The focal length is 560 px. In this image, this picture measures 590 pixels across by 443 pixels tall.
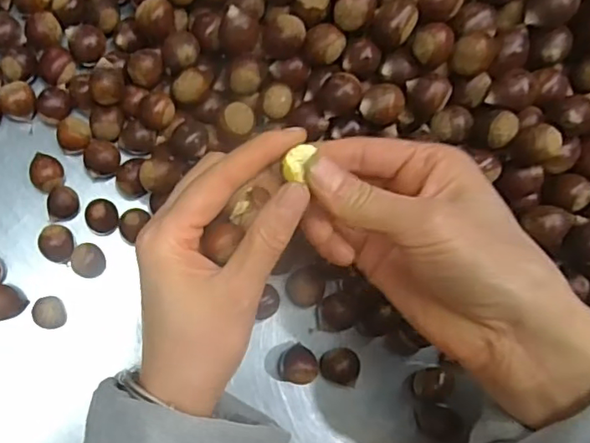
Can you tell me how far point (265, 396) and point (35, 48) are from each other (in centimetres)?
26.3

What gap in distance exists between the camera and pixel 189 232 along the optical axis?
0.882 feet

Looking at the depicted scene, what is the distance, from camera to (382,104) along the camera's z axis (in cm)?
34.7

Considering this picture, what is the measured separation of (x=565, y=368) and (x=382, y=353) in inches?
4.86

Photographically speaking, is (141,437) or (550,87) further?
(550,87)

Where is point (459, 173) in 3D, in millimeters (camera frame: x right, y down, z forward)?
(71, -20, 300)

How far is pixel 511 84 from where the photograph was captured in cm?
35.6

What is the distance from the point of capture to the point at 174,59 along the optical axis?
0.335 m

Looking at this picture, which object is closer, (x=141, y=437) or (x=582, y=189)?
(x=141, y=437)

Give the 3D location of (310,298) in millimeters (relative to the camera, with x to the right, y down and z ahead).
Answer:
(6, 50, 369)

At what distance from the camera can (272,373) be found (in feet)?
1.175

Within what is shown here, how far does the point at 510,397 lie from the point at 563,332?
0.041 metres

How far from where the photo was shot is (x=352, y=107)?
34.6 cm

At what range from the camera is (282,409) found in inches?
14.03

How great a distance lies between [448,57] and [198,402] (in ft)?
0.748

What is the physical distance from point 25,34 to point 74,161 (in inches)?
3.26

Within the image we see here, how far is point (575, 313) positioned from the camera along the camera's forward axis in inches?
10.57

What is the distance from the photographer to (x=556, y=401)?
0.278 metres

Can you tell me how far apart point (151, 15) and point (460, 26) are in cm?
17.3

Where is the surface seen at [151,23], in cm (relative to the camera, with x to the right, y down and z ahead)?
(-8.8, -11.6, 33.8)
